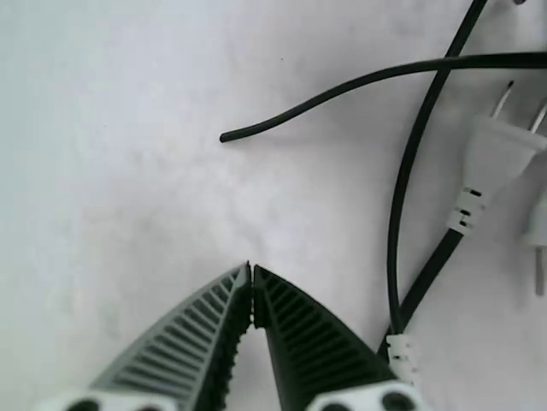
Does the camera see pixel 169,265 from a shorter distance than the white two-prong plug at 497,150? True or false? Answer: false
How far does pixel 477,243 lie from the point of view of this shot in mm? Answer: ~137 millimetres
Tell me whether pixel 302,212 is closer to the camera than pixel 499,186. True or false? Answer: false
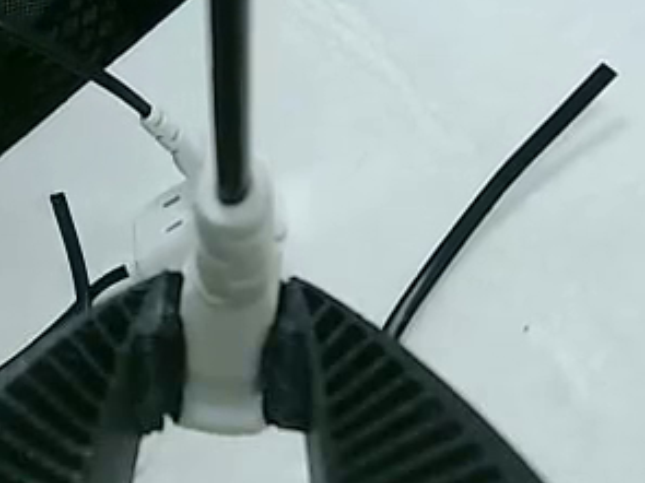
Does the camera see pixel 361,221 from a shorter distance than pixel 482,442? True or false? Answer: false
How far does the white plug at 228,237 lie from the point of view of this shot in mm? Answer: ~121 millimetres
Tell me whether pixel 434,475 is closer to the camera than pixel 333,20. True or false? Answer: true
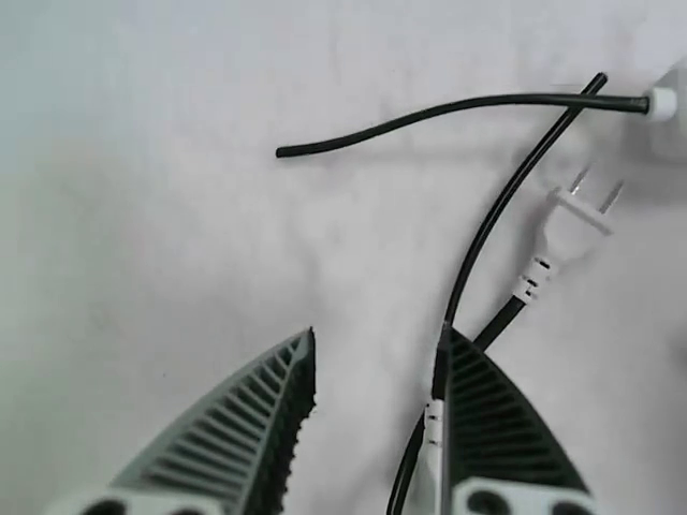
Does the camera see pixel 589,457 from a shorter distance than pixel 37,408? True or false? Answer: true
How far does pixel 324,341 lie from the point of view of this shot in mm? Answer: ~179 millimetres
Tell me whether pixel 59,185 is closer to the camera than the loose plug at 575,220. True or false? Answer: false
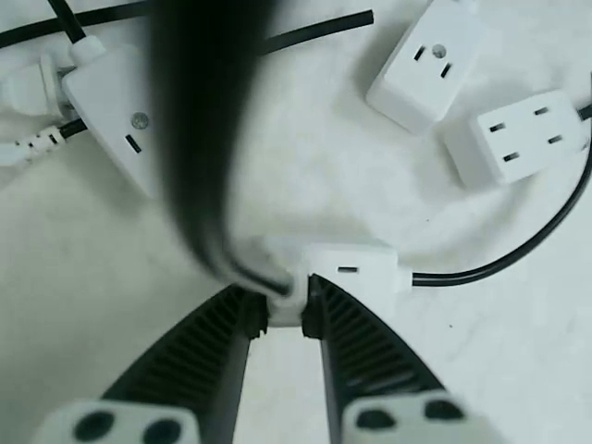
Does the camera see the white plug at 282,298 from a shorter distance than pixel 431,416? True or false? Answer: false
How far does pixel 145,177 lie from the point of view of this shot in mm? Answer: ~156 millimetres
Tell me whether pixel 355,372 is closer to the camera than pixel 508,425. True or false? Answer: true
